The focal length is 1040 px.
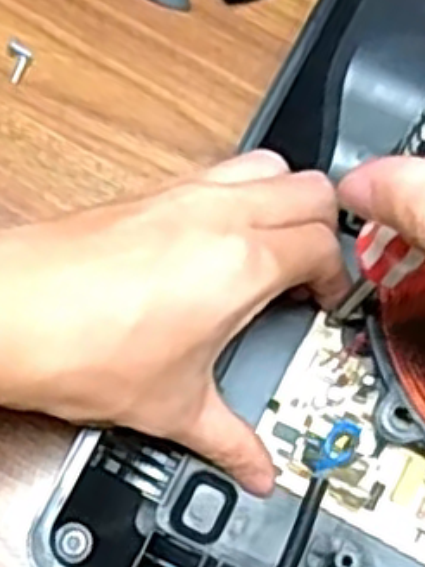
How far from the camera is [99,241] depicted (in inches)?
12.82

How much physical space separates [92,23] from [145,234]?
0.17 metres

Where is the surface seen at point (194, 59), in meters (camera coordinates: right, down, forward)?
(-0.008, -0.097, 0.456)

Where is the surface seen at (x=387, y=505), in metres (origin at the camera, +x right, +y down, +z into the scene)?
(0.064, 0.081, 0.380)

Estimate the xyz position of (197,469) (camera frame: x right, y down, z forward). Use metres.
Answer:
(-0.006, 0.070, 0.393)

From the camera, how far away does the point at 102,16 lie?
1.518 feet

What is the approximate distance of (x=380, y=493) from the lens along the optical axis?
1.251 ft

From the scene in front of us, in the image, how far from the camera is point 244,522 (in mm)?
384

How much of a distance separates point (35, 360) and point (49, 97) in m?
0.17

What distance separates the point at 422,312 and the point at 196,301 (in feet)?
0.30

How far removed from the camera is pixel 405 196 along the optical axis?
226 mm

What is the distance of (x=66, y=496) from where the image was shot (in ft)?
1.15

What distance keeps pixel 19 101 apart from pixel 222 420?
17.8 cm

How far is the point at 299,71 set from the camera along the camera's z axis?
1.289ft

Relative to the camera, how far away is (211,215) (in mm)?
336

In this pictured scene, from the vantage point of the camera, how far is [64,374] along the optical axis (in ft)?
1.04

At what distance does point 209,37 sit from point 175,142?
5.1 centimetres
